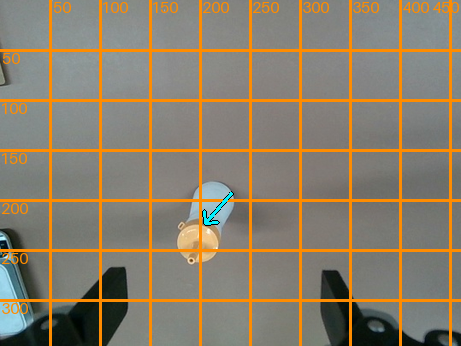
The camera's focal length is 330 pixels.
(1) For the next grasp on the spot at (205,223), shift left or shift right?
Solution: Left
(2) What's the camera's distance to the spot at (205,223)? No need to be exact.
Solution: 425 mm
